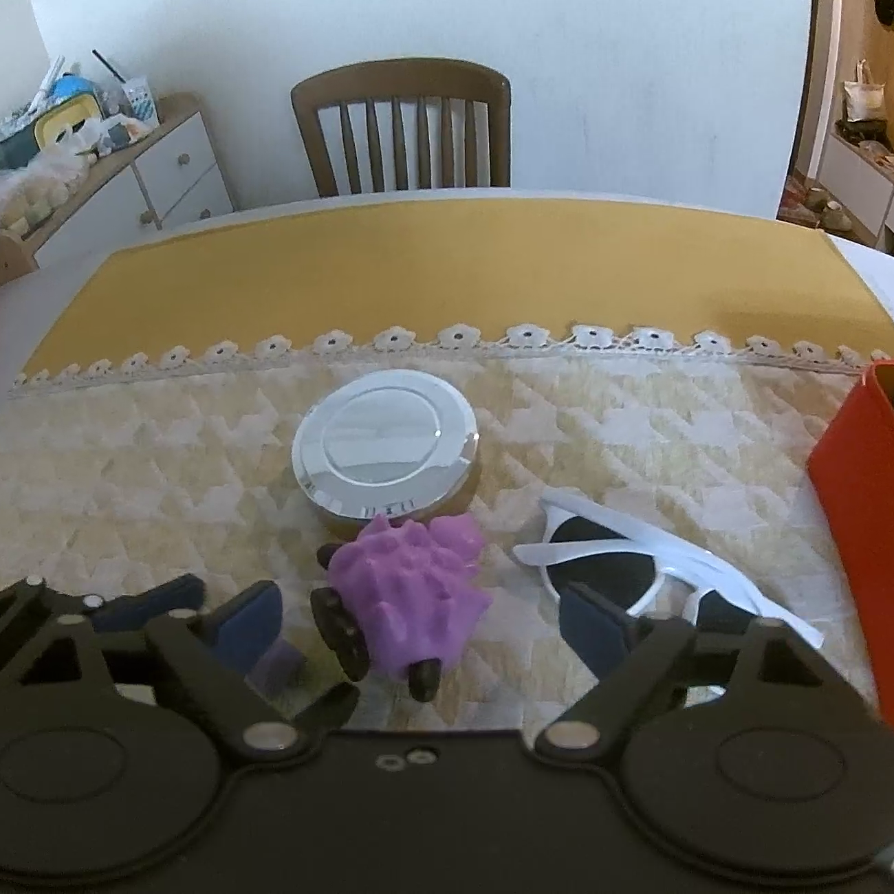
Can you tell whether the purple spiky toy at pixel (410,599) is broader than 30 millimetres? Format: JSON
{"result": true}
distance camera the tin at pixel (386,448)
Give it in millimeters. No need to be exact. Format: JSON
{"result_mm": 198}
